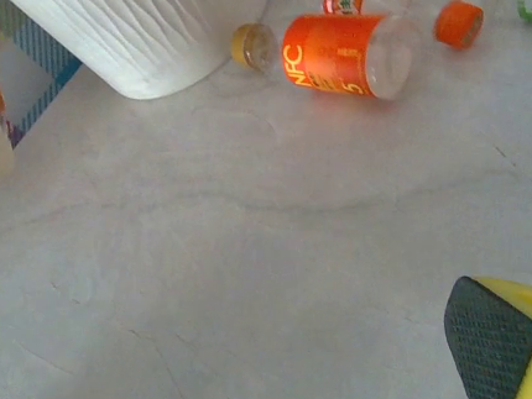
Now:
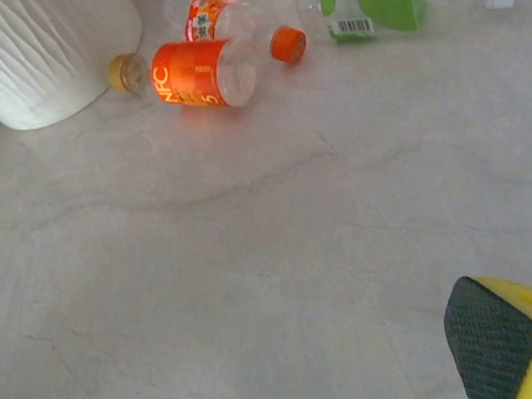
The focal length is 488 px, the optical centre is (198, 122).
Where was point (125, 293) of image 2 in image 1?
[238, 305]
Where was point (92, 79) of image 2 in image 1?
[211, 50]
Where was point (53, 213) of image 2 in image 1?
[164, 196]
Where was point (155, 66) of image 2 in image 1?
[287, 43]
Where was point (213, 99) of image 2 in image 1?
[356, 88]
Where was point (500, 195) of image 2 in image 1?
out of view
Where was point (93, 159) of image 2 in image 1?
[208, 141]
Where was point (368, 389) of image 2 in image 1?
out of view
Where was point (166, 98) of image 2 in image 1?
[297, 80]
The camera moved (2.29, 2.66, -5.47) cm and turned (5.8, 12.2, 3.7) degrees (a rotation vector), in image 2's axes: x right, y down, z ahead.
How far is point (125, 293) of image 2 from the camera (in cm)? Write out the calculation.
Match in image 1: (238, 305)
Lens distortion: small
Without the rotation = (238, 305) rotated by (-5.8, -12.2, -3.7) degrees = (147, 365)
Parallax in y = 365 - 293 = 72 px
Pixels from centre = 365 - 122 = 243 px
Depth = (focal length × move down - pixels from centre × move ahead) / parallax = (488 × 2.66 - 243 × (-5.47)) / 72 = (1298.08 - (-1329.21)) / 72 = 2627.29 / 72 = 36.5 cm
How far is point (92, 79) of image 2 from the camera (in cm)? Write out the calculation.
Match in image 1: (211, 50)
Lens distortion: small
Without the rotation = (211, 50) rotated by (-5.8, -12.2, -3.7) degrees = (103, 102)
Parallax in y = 102 - 79 = 23 px
Pixels from centre = 102 - 122 = -20 px
Depth = (focal length × move down - pixels from centre × move ahead) / parallax = (488 × 2.66 - (-20) × (-5.47)) / 23 = (1298.08 - 109.4) / 23 = 1188.68 / 23 = 51.7 cm
